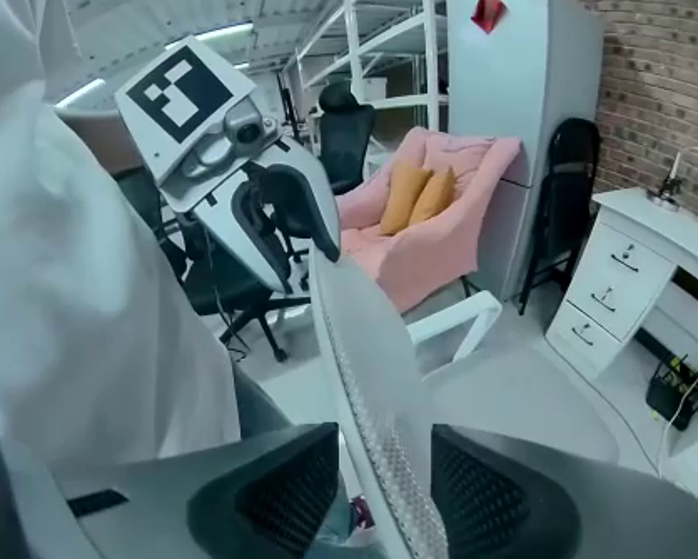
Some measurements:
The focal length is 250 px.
### The spot at <398, 112> is how far from the camera, in cm? Format: JSON
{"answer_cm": 220.9}

### Where along the depth axis is the spot at <490, 262>, counting from the camera, in cm? Format: JSON
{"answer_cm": 117.8}

### From where the camera sits, does the spot at <423, 197> lie nearer than the spot at <221, 326>? Format: JSON
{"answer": true}

### In terms of distance to the camera, which is greater: the spot at <318, 87> or the spot at <570, 364>? Format: JSON
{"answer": "spot at <318, 87>"}

### Quick one: depth of the spot at <570, 254>, in cm? Format: JSON
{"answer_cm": 115.3}

